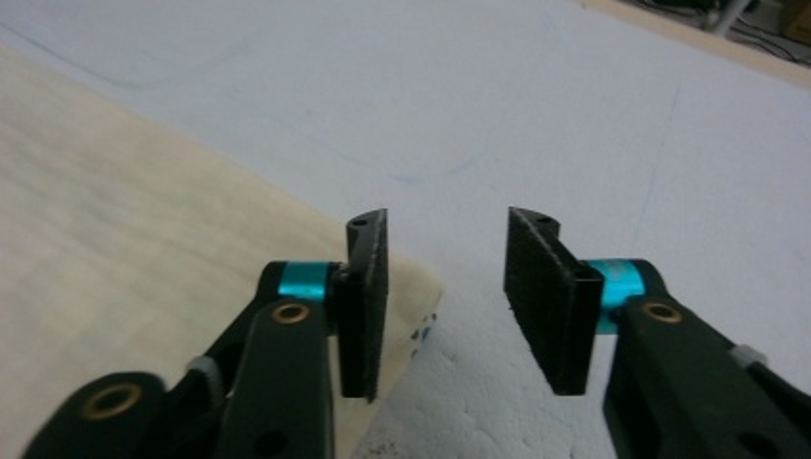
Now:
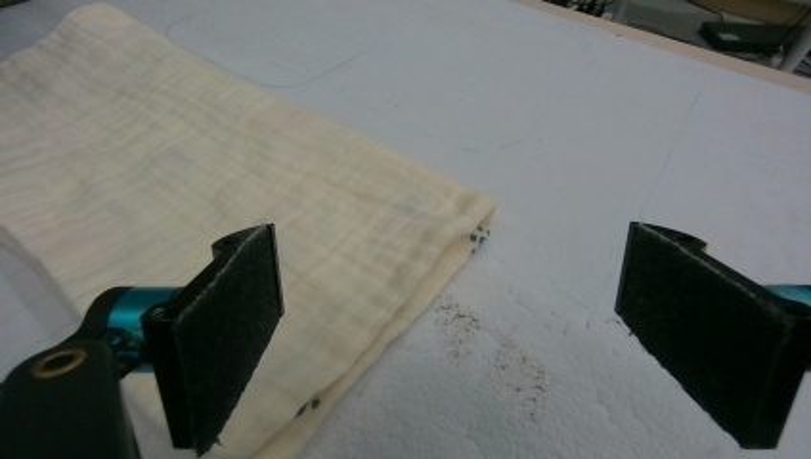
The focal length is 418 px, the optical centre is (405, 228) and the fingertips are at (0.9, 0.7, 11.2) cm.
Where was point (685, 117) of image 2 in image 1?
[667, 119]
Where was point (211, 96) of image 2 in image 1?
[19, 112]
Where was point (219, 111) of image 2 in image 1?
[31, 138]
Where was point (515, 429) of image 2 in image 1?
out of view
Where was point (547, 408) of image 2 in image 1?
out of view
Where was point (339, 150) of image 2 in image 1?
[216, 201]
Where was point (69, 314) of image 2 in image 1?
out of view
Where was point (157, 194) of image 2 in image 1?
out of view
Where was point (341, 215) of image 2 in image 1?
[221, 313]
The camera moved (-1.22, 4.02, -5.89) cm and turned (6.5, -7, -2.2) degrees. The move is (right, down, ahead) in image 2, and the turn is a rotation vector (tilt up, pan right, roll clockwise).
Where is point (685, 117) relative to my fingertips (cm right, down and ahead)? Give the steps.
Same point in image 1: (667, 119)
Lens distortion: small
Without the rotation = (667, 119) rotated by (-6.5, 7, 2.2) degrees = (741, 173)
Disparity in x = 741 − 685 = 56 px
Pixels from centre = 741 − 405 = 336 px
Depth = (focal length × move right − pixels from centre × move ahead) ÷ disparity = (418 × (-1.22) − 336 × (-5.89)) ÷ 56 = (-509.96 − (-1979.04)) ÷ 56 = 1469.08 ÷ 56 = 26.2 cm
Right of the camera ≈ 17.8 cm
Down from the camera ≈ -7.1 cm
From the fingertips = (right, down, depth) − fingertips = (17.8, -7.1, 26.2) − (0.9, 0.7, 11.2) = (16.9, -7.8, 15.0) cm
Would closing now pinch that exact spot? no
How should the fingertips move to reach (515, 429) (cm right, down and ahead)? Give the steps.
Same point in image 1: out of view, so can't triangulate
Estimated depth ≈ 13.5 cm
Right of the camera = (x − centre x) × depth ÷ focal length = (515 − 405) × 13.5 ÷ 418 = 3.6 cm
Down from the camera = (y − centre y) × depth ÷ focal length = (429 − 228) × 13.5 ÷ 418 = 6.5 cm
From the fingertips = (right, down, depth) − fingertips = (3.6, 6.5, 13.5) − (0.9, 0.7, 11.2) = (2.7, 5.8, 2.3) cm
Would closing now pinch that exact spot? no
